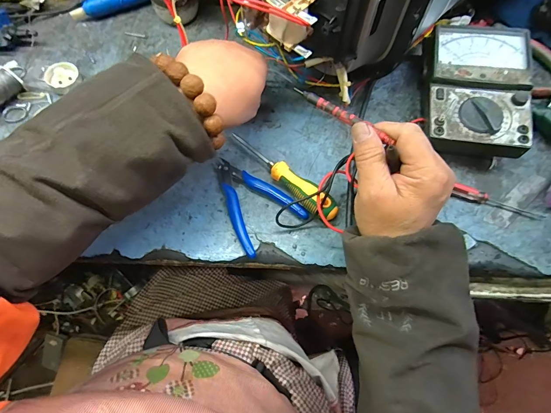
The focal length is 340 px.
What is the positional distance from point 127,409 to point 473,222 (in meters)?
0.381

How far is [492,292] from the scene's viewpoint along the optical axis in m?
0.388

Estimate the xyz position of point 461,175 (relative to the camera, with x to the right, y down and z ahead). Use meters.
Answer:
(0.226, -0.038, 0.412)

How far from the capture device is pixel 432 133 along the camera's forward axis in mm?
388

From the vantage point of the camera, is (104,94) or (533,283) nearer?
(104,94)

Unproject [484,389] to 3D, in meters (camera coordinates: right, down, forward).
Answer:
(0.653, 0.572, 1.058)

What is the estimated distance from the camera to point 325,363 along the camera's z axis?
1.741ft

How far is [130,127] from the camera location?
0.259 metres

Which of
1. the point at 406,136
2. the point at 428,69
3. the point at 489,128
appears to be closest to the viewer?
the point at 406,136

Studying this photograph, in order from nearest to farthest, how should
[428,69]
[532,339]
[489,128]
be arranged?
[489,128] → [428,69] → [532,339]

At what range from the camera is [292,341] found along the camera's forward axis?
1.542ft

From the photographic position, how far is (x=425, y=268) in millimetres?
300

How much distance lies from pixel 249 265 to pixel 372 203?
0.158 m

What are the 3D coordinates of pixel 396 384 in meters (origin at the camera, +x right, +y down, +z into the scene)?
(0.101, 0.149, 0.283)

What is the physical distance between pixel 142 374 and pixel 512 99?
49.7cm

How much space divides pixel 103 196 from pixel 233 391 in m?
0.211

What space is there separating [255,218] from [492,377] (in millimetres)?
1037

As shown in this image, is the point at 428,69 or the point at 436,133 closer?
the point at 436,133

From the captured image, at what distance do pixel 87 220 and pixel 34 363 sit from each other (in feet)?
3.683

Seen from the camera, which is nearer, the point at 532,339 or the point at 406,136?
the point at 406,136

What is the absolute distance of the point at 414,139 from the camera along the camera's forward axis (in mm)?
282

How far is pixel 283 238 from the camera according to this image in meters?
0.378

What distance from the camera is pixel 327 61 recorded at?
0.394 m
